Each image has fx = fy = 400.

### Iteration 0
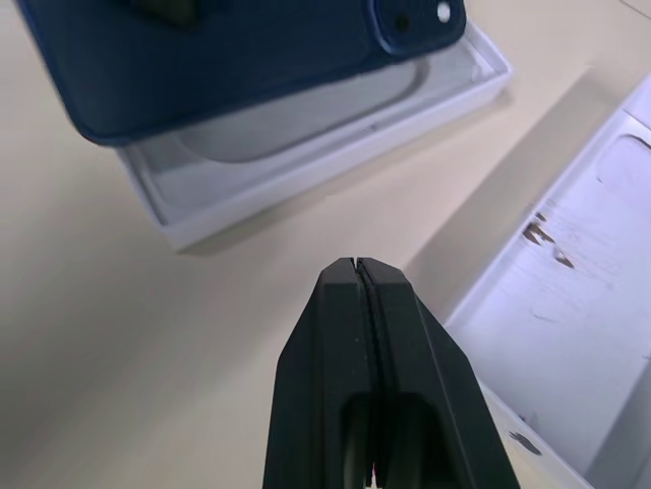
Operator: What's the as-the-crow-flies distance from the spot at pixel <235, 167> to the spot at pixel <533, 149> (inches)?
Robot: About 5.5in.

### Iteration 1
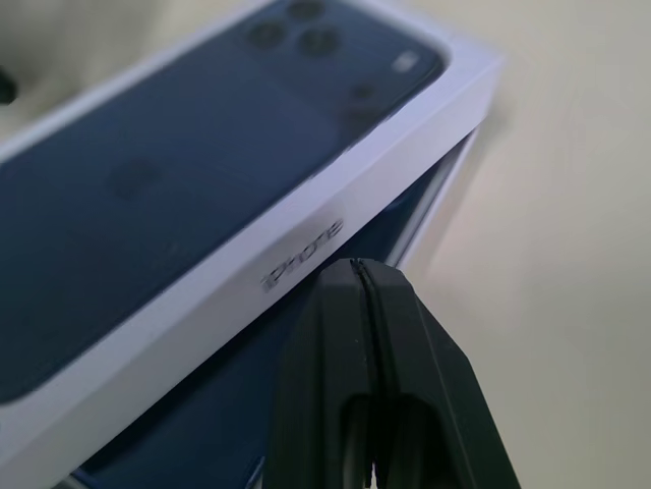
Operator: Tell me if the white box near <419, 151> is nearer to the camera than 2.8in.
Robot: No.
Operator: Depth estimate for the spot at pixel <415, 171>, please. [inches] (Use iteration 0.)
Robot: About 7.1in.
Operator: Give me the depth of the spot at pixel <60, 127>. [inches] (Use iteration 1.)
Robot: About 4.5in.
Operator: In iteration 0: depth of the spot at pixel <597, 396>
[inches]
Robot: About 6.1in.
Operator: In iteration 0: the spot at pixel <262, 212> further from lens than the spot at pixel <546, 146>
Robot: No.
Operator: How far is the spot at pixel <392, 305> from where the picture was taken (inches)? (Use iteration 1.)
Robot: About 2.7in.
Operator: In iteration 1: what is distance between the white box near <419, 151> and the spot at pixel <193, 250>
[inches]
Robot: About 2.7in.
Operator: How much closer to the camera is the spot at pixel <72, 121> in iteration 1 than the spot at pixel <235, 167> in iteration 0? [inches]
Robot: 2.2in.
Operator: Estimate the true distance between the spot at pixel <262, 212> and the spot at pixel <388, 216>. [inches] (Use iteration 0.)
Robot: About 2.1in.
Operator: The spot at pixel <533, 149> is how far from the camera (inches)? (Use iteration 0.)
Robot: About 7.5in.
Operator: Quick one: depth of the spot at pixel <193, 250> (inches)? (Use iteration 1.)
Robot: About 3.6in.
